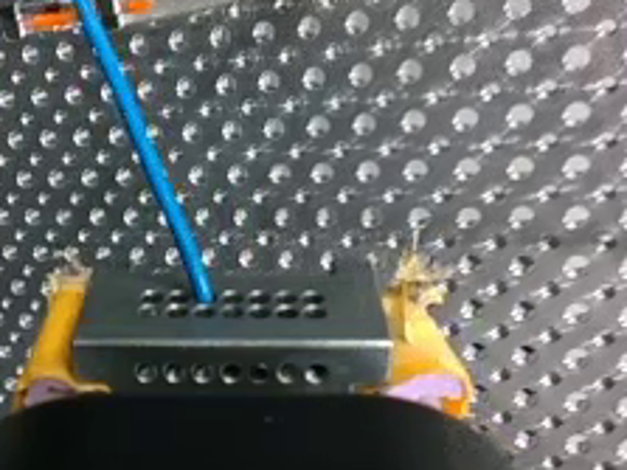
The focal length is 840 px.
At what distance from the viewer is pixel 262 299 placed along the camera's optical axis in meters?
0.124

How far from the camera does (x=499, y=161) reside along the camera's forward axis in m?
0.340

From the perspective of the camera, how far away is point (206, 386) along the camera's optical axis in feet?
0.379

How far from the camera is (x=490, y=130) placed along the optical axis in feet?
1.107

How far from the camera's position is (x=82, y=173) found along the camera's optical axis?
406 millimetres

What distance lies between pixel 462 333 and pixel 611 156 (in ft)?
0.310

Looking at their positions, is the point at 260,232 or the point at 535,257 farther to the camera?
the point at 260,232

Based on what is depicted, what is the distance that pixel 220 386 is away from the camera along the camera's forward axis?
116 millimetres

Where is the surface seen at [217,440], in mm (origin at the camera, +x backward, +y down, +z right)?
(-81, 20, -9)

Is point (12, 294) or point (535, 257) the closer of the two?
point (535, 257)

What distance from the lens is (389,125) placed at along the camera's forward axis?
349 millimetres

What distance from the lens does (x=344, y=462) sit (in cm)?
7.9

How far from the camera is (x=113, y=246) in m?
0.414

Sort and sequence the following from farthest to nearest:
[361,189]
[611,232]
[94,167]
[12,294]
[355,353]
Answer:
1. [12,294]
2. [94,167]
3. [361,189]
4. [611,232]
5. [355,353]

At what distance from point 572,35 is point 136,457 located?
278mm

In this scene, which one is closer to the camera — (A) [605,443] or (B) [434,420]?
(B) [434,420]

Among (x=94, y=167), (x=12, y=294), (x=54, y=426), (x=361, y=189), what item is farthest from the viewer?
(x=12, y=294)

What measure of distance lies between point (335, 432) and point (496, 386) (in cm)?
30.2

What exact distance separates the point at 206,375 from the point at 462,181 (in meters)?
0.246

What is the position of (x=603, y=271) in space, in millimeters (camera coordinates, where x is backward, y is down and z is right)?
(-341, 14, 112)

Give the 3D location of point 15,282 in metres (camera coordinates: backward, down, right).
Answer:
(-0.445, 0.026, -0.162)

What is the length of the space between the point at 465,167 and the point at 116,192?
16.7 centimetres

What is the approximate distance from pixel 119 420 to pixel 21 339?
0.404 metres
